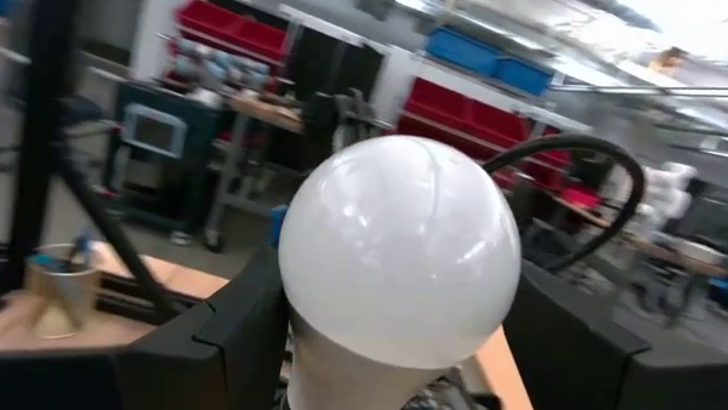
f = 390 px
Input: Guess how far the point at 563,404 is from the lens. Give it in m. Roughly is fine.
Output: Approximately 0.08 m.
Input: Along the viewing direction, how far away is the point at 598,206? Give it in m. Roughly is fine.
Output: Approximately 3.31 m.
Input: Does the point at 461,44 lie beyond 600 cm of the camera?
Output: No.
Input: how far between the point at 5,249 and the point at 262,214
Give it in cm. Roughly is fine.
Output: Approximately 254 cm.
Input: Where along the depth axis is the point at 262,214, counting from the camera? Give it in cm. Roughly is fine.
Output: Approximately 306 cm.
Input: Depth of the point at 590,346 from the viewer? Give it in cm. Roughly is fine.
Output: Approximately 7 cm.
